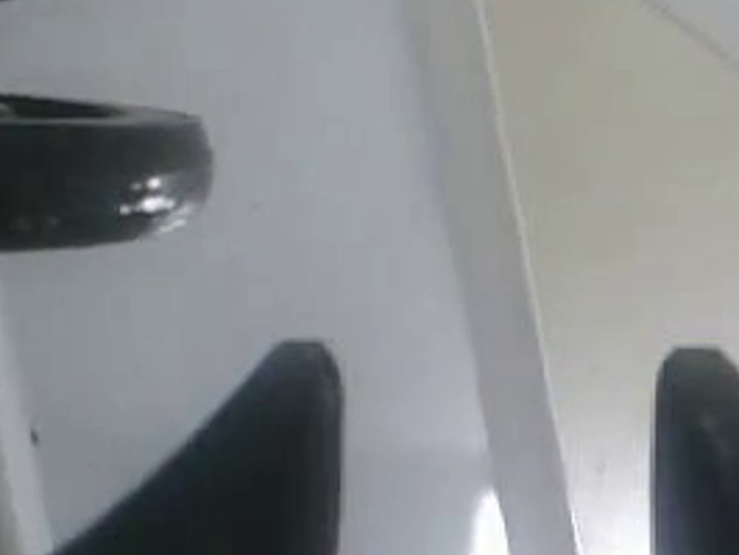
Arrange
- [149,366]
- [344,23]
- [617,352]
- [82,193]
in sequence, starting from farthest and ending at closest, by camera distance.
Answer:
[617,352]
[344,23]
[149,366]
[82,193]

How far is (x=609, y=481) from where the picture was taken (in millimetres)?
447

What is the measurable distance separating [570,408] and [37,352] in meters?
0.205

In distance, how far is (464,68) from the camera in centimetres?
41.2

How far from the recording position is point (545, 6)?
18.11 inches

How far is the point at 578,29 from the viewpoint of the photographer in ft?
1.564

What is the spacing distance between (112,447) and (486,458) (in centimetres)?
13.5

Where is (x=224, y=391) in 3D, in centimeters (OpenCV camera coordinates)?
(-3.2, 2.5, 31.6)

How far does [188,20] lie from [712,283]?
0.289 m

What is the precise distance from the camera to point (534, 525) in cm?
40.7

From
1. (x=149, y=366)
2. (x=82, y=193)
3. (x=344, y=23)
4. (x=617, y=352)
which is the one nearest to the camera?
(x=82, y=193)

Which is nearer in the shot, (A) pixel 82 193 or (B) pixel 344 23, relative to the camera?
(A) pixel 82 193

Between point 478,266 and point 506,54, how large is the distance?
76mm

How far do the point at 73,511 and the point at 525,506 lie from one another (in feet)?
0.536

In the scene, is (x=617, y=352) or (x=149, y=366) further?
(x=617, y=352)

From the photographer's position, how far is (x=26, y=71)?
0.284m

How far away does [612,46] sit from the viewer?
49.8 centimetres

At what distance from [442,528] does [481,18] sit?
150 mm

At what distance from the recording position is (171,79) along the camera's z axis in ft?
1.034

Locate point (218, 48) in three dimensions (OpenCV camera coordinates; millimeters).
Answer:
(-36, -54, 329)

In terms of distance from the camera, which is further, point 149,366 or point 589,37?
point 589,37

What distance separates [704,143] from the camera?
0.553 m

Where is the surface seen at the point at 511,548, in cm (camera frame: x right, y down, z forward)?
(4.1, 7.6, 39.7)
